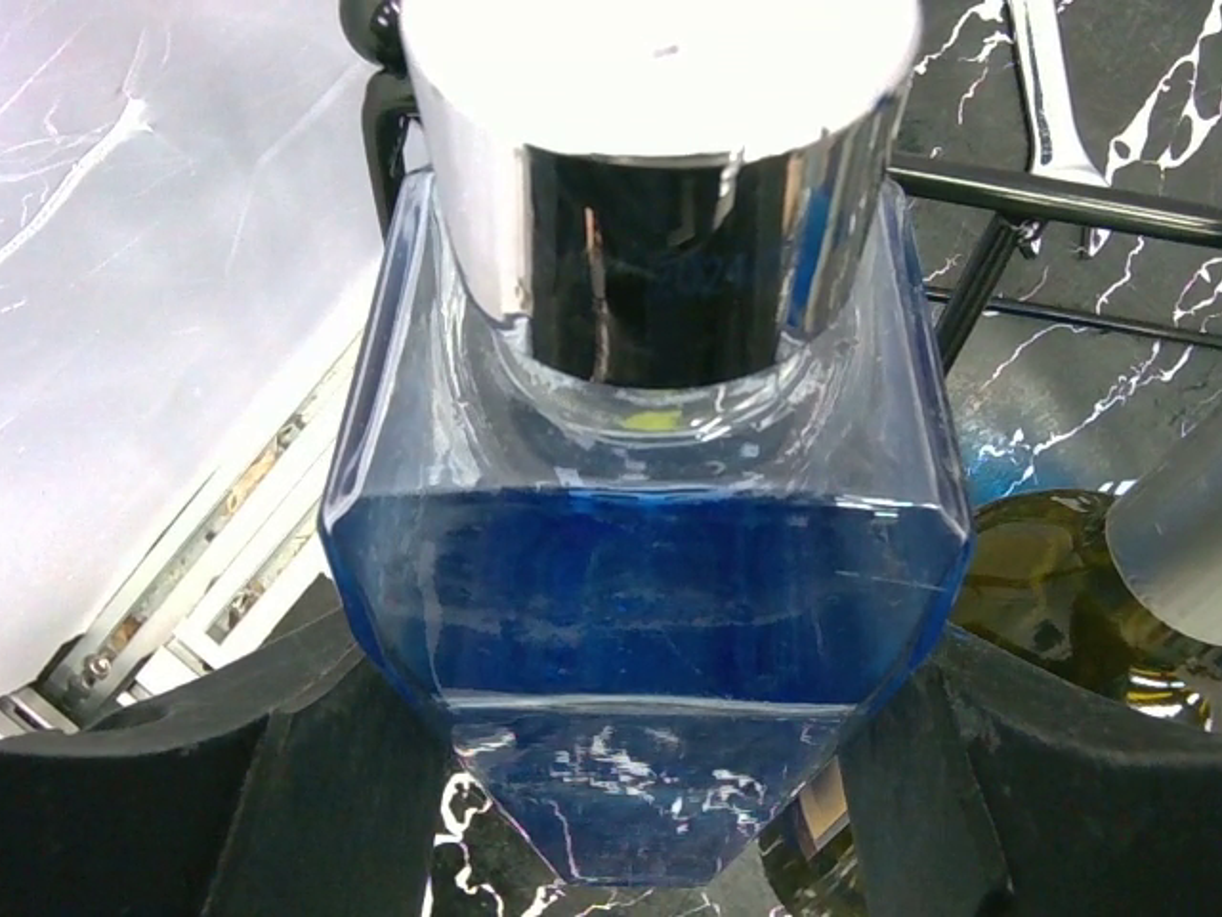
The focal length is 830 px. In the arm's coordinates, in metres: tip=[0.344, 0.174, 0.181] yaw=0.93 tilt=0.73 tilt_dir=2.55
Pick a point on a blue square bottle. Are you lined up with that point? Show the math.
Blue square bottle: at (646, 612)
Going straight down, the gripper lands at: (643, 564)
Gap right in the image ~ 0.004 m
Gap up in the image ~ 0.016 m (as if seen from straight overhead; perspective puts the point's pixel below the landing spot)
Image right, in the arm's axes = (cos(yaw), sin(yaw)) = (cos(0.93), sin(0.93)) = (0.598, 0.802)
Image up, in the arm's axes = (-sin(yaw), cos(yaw)) = (-0.802, 0.598)
Move = gap right * image right + gap up * image up = 0.004 * (0.598, 0.802) + 0.016 * (-0.802, 0.598) = (-0.010, 0.013) m
Target = tip + move = (0.344, 0.174) + (-0.010, 0.013) = (0.334, 0.187) m
Length of the move = sqrt((-0.010)**2 + 0.013**2) = 0.016 m
Lined up (within 0.02 m)? 0.016 < 0.02, so yes
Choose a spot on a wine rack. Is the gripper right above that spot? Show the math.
Wine rack: at (1123, 209)
Going straight down, the gripper lands at: (643, 564)
Gap right in the image ~ 0.063 m
Gap up in the image ~ 0.057 m
Image right, in the arm's axes = (cos(yaw), sin(yaw)) = (cos(0.93), sin(0.93)) = (0.598, 0.802)
Image up, in the arm's axes = (-sin(yaw), cos(yaw)) = (-0.802, 0.598)
Move = gap right * image right + gap up * image up = 0.063 * (0.598, 0.802) + 0.057 * (-0.802, 0.598) = (-0.008, 0.085) m
Target = tip + move = (0.344, 0.174) + (-0.008, 0.085) = (0.336, 0.259) m
Length of the move = sqrt((-0.008)**2 + 0.085**2) = 0.085 m
Lined up (within 0.02 m)? 0.085 >= 0.02, so no
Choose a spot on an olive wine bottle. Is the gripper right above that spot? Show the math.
Olive wine bottle: at (1037, 577)
Going straight down, the gripper lands at: (643, 564)
Gap right in the image ~ 0.070 m
Gap up in the image ~ -0.002 m
Image right, in the arm's axes = (cos(yaw), sin(yaw)) = (cos(0.93), sin(0.93)) = (0.598, 0.802)
Image up, in the arm's axes = (-sin(yaw), cos(yaw)) = (-0.802, 0.598)
Move = gap right * image right + gap up * image up = 0.070 * (0.598, 0.802) + (-0.002) * (-0.802, 0.598) = (0.043, 0.055) m
Target = tip + move = (0.344, 0.174) + (0.043, 0.055) = (0.387, 0.229) m
Length of the move = sqrt(0.043**2 + 0.055**2) = 0.070 m
Lined up (within 0.02 m)? 0.070 >= 0.02, so no
